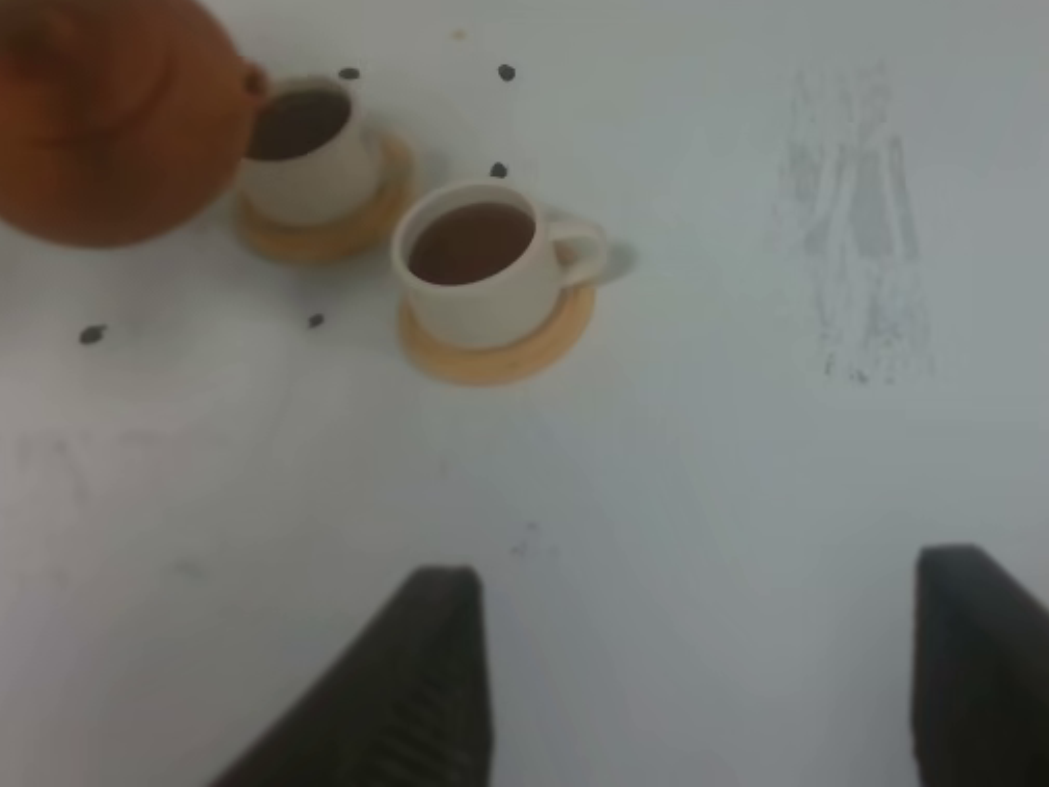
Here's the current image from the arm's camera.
Out of the white teacup at column 485, row 314 and the brown teapot, which is closer in?
Answer: the brown teapot
How much is the width of the white teacup at column 485, row 314?
Answer: around 5.8 centimeters
